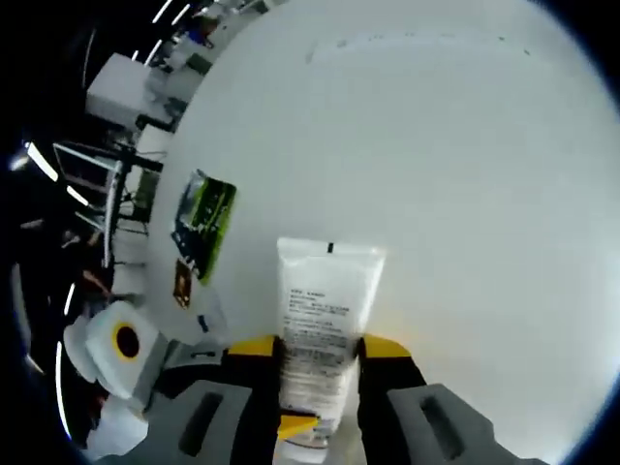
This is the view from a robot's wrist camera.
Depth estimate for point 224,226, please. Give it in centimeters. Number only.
19.8
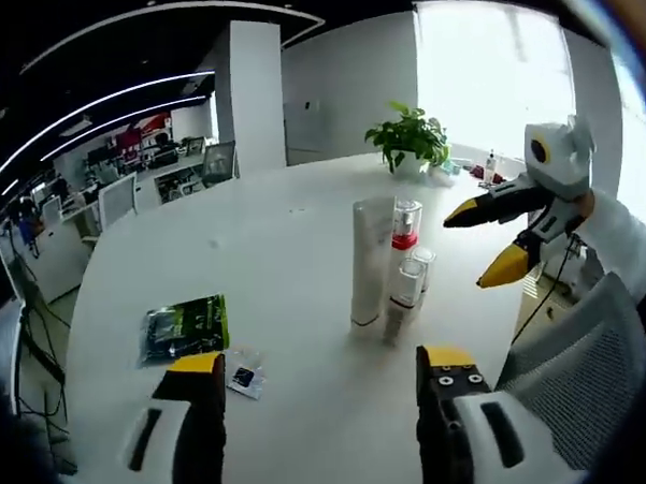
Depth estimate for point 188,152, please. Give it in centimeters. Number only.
319.6
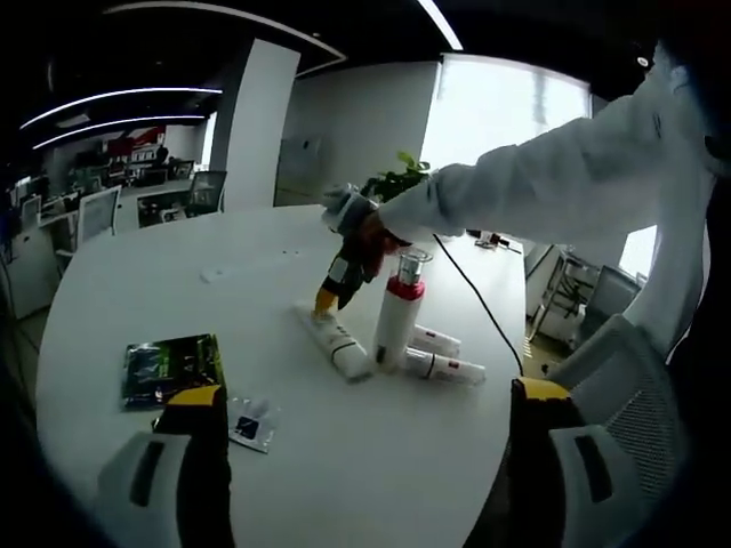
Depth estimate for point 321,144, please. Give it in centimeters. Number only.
308.0
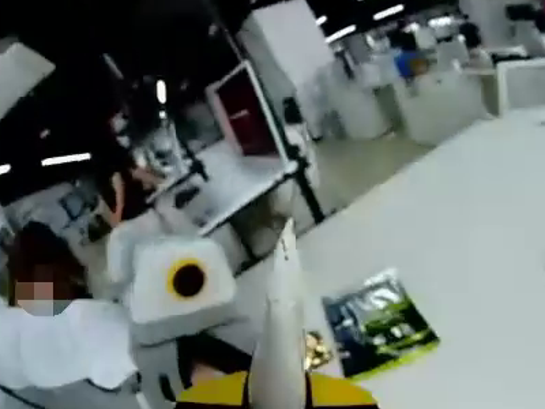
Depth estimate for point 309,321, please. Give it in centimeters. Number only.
38.8
